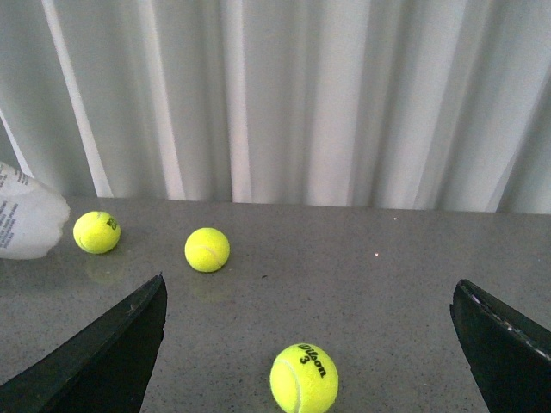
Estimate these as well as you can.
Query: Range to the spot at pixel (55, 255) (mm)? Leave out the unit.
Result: 555
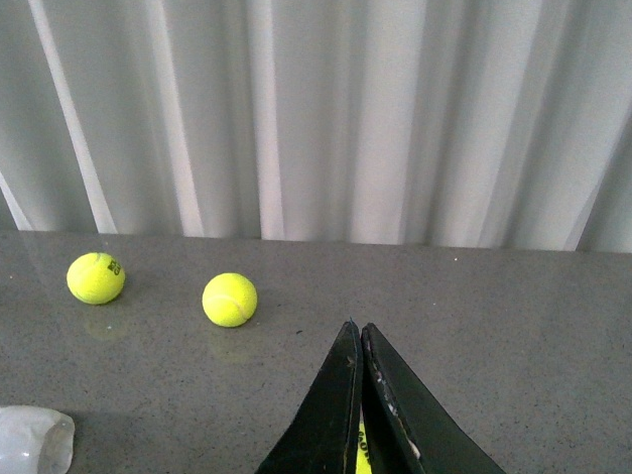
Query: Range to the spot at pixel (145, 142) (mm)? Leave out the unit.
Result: 655
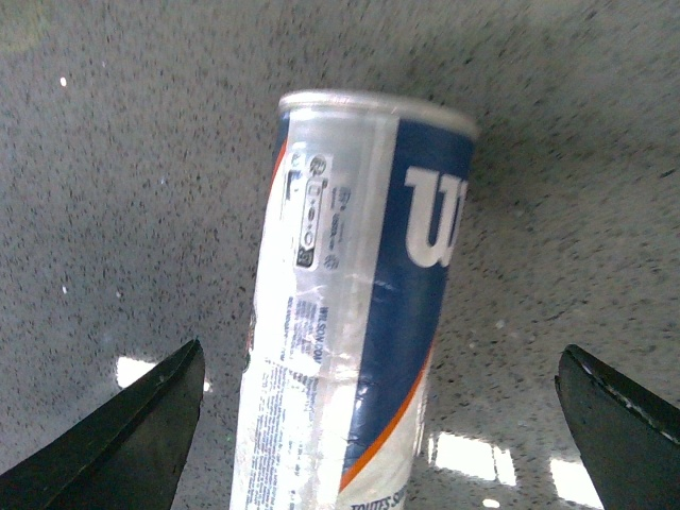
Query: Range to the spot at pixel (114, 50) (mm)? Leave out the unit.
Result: 238
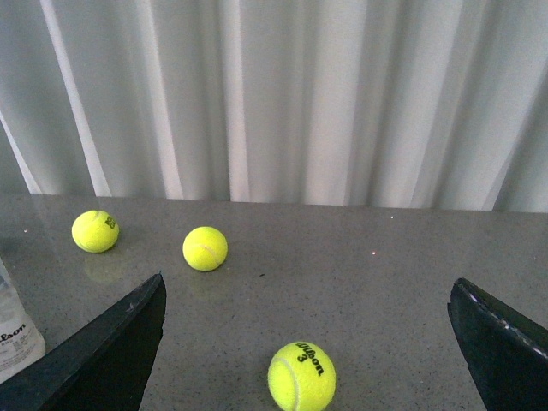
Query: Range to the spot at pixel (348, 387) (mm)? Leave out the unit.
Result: 368
